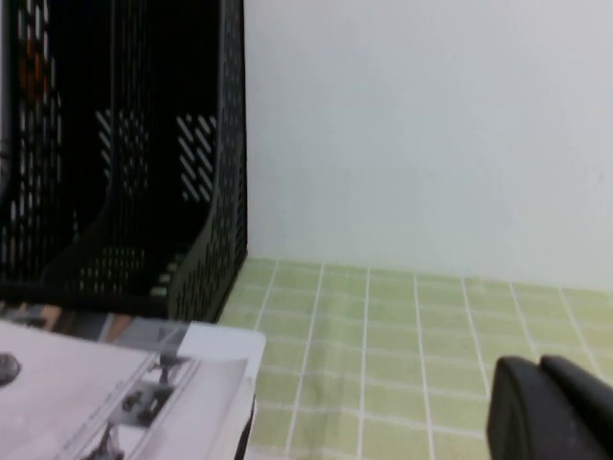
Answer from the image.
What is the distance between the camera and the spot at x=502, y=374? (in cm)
Close to 10.8 centimeters.

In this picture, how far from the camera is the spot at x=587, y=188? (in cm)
Approximately 50.1 centimeters.

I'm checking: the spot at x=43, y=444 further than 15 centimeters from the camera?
Yep.

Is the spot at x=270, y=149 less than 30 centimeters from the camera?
Nope.

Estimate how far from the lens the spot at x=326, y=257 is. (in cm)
Approximately 55.9 centimeters.

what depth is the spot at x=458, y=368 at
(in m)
Looks like 0.432 meters.

